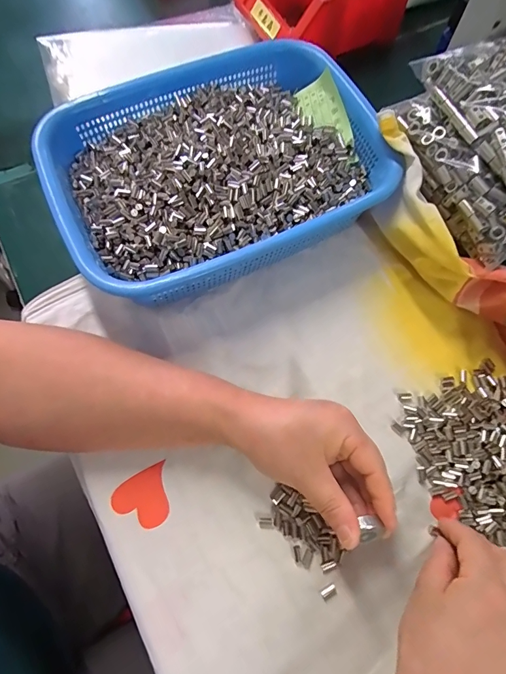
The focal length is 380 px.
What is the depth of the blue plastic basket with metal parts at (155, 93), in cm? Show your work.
Edges: (57, 230), (367, 99)
Actual size ≈ 31.2 cm
Size in the image = √((367 − 57)² + (230 − 99)²) = 337 px
Depth = focal length × actual size ÷ size in the image = 380 × 31.2 ÷ 337 = 35.2 cm
